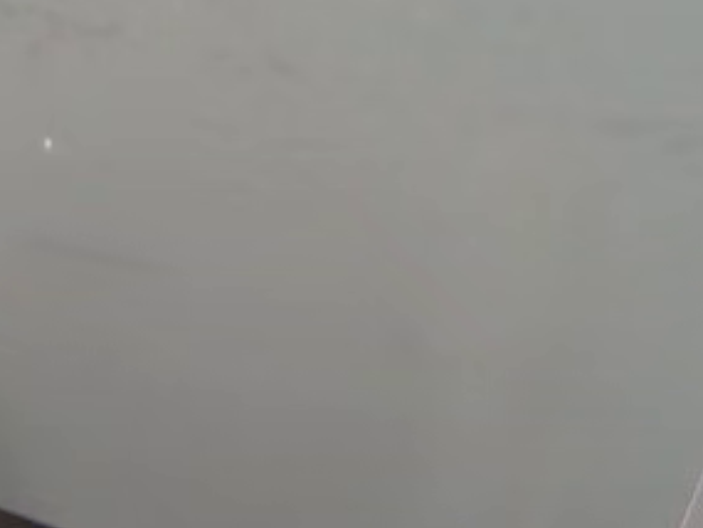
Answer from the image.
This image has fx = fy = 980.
(1) is the camera less than 40 in away from point (x=151, y=519)
Solution: Yes.
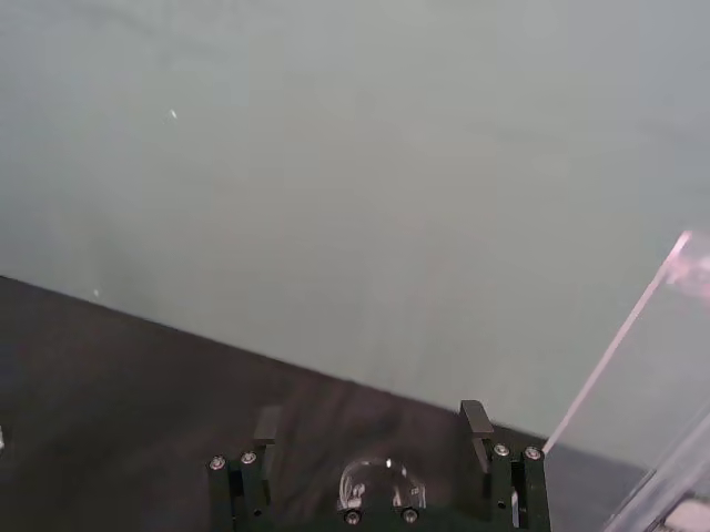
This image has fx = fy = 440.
(2) is the camera less than 30 in away from point (x=578, y=237)
Solution: Yes.
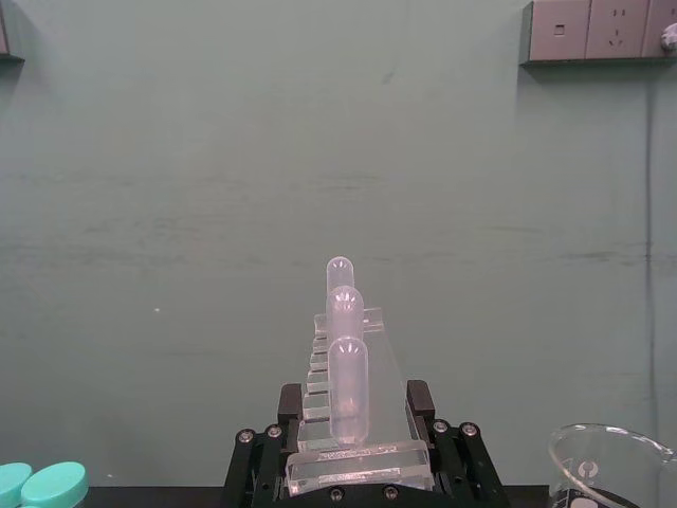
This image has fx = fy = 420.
(3) is the camera less than 70 in away from point (x=518, y=466)
Solution: Yes.
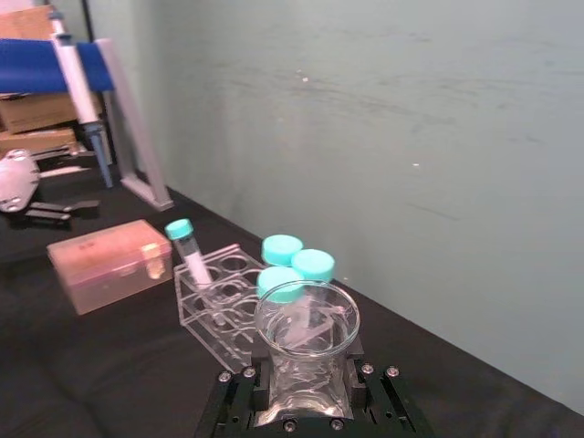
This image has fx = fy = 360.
(4) is the camera less than 11 in away from point (x=546, y=359)
Solution: No.
